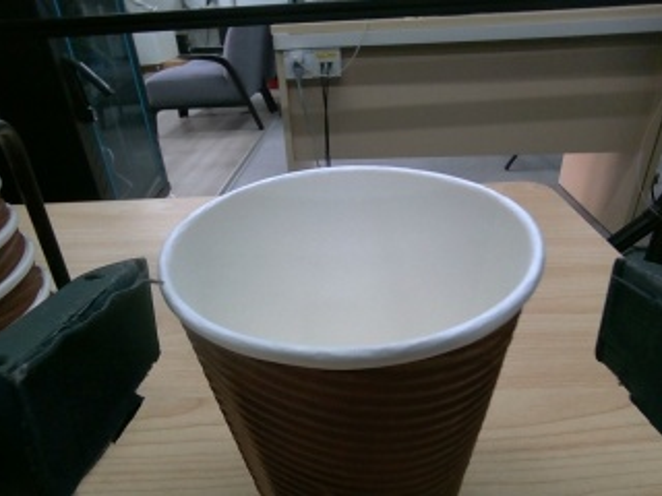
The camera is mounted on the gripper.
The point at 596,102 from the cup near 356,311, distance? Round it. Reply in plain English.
5 ft or so.

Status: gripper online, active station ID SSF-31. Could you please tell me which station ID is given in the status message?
SSF-31

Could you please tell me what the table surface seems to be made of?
Light wood or wood-effect laminate

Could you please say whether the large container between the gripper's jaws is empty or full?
It appears to be empty, as far as can be seen.

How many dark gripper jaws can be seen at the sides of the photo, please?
Two jaws

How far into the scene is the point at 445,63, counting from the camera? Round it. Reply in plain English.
The depth is 4 ft.

